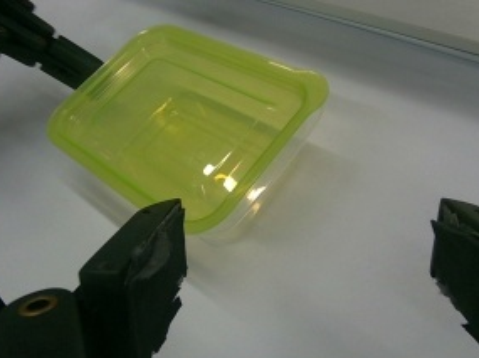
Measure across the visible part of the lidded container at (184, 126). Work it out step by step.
Physical size ≈ 11.3 cm
Edge pixels: (139, 205), (223, 42)
Apparent size = √((223 − 139)² + (205 − 42)²) = 183 px
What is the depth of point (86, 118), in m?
0.236
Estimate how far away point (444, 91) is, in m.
0.238
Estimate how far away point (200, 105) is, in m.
0.264
